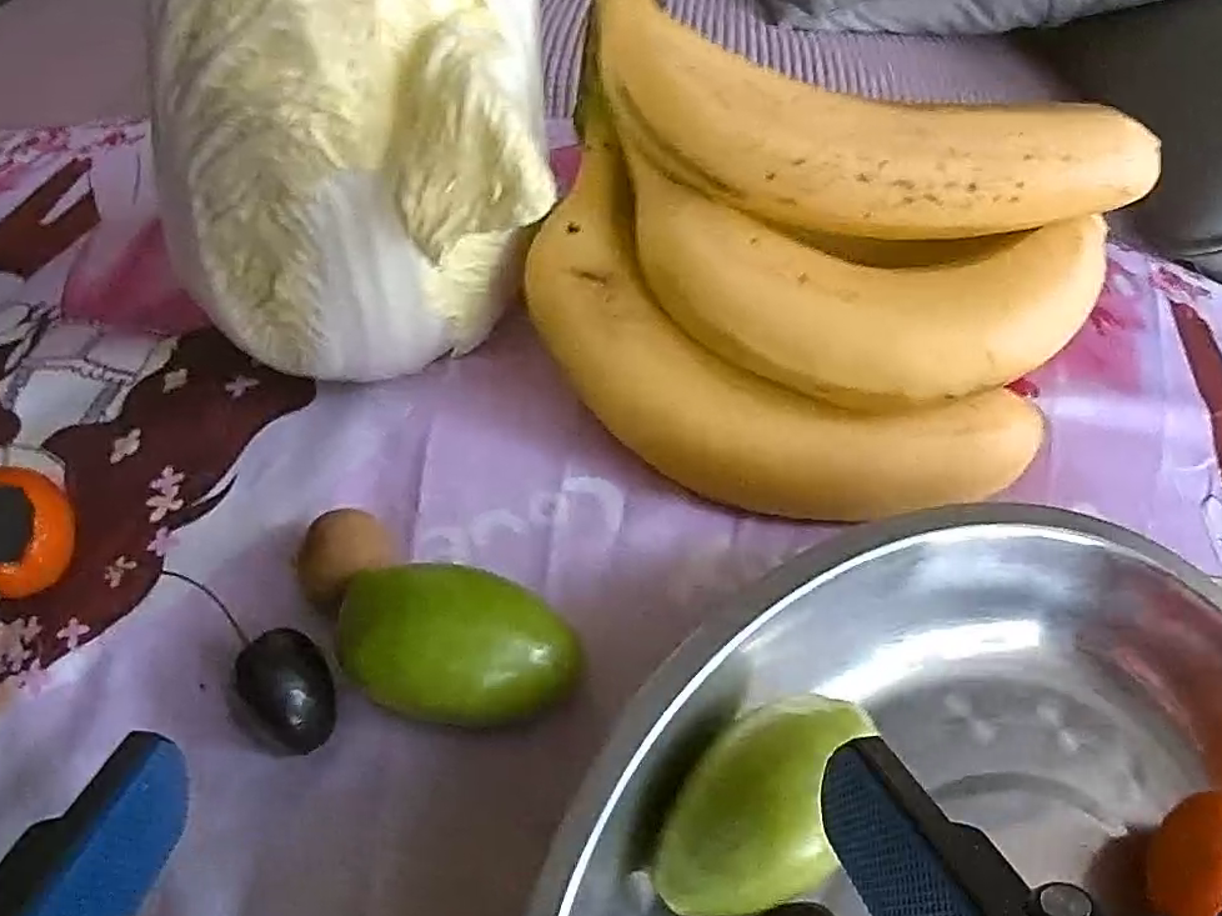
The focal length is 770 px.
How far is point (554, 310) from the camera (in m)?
0.201
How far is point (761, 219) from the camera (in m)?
0.179
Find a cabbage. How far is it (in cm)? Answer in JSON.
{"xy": [347, 131], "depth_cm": 15.4}
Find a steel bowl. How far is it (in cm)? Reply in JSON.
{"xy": [1042, 661], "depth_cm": 16.9}
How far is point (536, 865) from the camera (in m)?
0.160
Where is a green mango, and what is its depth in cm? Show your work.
Pixel: (452, 645)
Edges: (338, 626), (580, 664)
Size in pixels = sqrt((580 - 338)^2 + (664 - 626)^2) = 245 px
Physical size ≈ 5.6 cm
Distance = focal length * physical size / size in pixels = 770 * 5.6 / 245 = 17.6 cm
